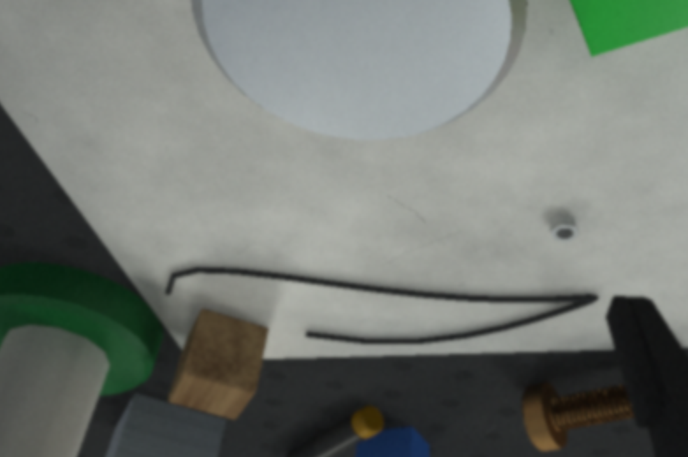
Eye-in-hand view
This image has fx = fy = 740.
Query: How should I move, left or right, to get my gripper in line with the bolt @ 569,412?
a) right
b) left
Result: a)
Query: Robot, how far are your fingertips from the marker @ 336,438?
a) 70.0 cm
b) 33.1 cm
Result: b)
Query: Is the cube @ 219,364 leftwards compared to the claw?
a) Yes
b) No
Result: a)
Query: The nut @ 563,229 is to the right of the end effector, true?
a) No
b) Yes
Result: b)
